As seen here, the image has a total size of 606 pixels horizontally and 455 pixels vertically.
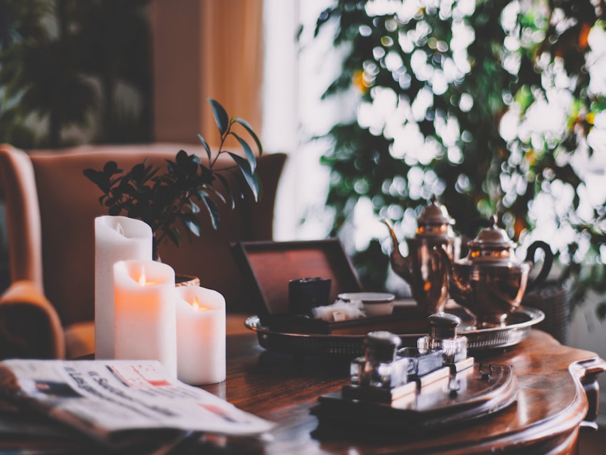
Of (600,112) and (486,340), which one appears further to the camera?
(600,112)

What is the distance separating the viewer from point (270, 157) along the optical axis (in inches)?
87.7

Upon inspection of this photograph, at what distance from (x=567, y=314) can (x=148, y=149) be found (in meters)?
1.54

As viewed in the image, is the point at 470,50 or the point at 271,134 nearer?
the point at 470,50

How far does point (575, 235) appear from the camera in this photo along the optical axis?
7.65 feet

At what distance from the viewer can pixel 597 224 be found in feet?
7.29

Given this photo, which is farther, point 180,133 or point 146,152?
point 180,133

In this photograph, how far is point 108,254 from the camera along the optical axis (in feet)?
3.26

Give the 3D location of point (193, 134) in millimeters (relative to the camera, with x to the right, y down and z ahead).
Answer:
(-547, -465, 3300)

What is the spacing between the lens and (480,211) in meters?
2.34

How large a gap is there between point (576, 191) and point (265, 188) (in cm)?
101

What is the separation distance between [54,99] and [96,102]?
24 centimetres

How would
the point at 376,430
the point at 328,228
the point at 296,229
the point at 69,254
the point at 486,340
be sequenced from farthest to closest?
the point at 296,229
the point at 328,228
the point at 69,254
the point at 486,340
the point at 376,430

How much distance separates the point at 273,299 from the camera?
121cm

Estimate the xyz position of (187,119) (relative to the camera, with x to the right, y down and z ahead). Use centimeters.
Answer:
(-58, -54, 330)

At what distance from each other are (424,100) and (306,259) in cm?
140

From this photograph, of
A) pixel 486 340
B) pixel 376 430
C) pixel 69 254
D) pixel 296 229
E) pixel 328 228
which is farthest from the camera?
pixel 296 229

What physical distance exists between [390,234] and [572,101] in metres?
1.50

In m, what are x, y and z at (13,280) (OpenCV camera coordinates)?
(-0.86, 0.16, 1.97)

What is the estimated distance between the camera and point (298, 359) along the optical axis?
44.1 inches

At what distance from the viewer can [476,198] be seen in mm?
2252

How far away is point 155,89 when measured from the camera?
340 cm

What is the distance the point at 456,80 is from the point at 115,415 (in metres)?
1.96
